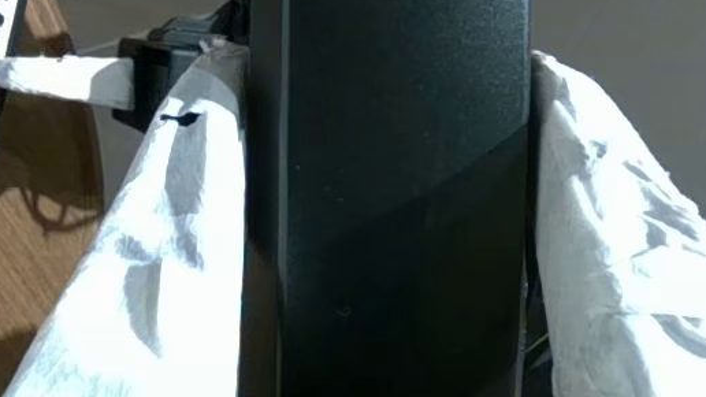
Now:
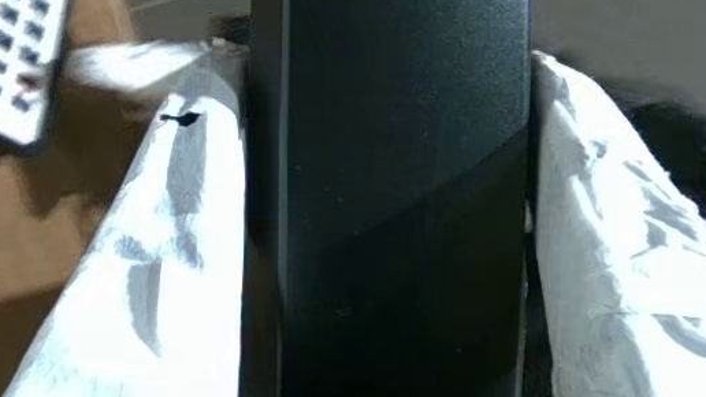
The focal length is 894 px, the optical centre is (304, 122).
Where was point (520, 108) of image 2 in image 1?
on the gripper
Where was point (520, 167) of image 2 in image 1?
on the gripper
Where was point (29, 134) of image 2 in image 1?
out of view
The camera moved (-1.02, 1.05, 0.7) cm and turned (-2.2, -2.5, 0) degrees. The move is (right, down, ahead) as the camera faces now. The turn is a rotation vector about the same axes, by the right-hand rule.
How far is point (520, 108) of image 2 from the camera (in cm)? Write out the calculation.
In image 1: it moves with the camera, so can't triangulate
Depth: about 12.2 cm
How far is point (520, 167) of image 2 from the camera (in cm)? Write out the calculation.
In image 1: it moves with the camera, so can't triangulate
Depth: about 12.2 cm
